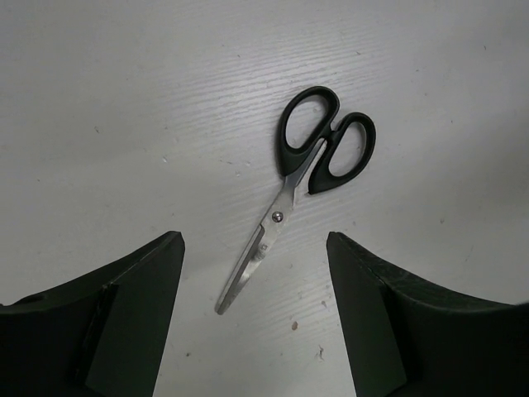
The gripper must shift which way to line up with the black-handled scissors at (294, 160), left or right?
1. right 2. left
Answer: 1
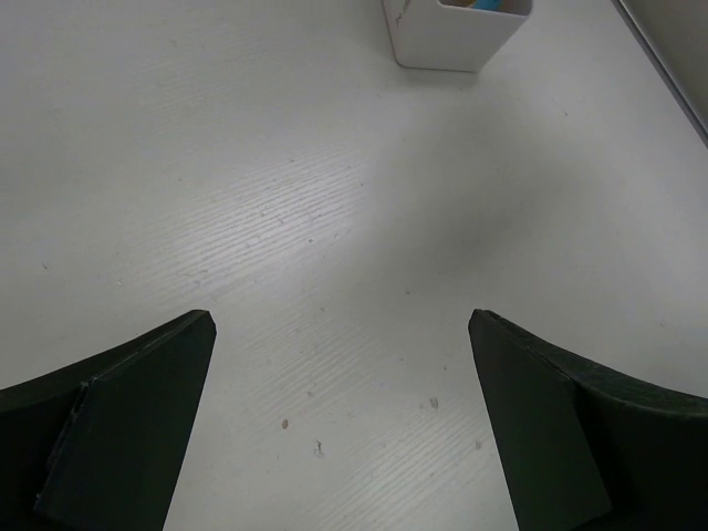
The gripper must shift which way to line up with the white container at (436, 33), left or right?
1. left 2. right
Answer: 2
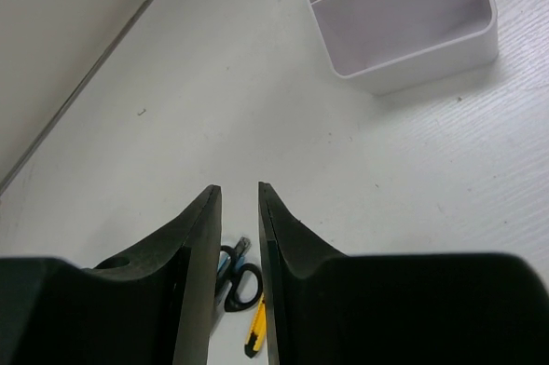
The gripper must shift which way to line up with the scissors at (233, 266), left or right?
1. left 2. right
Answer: 1
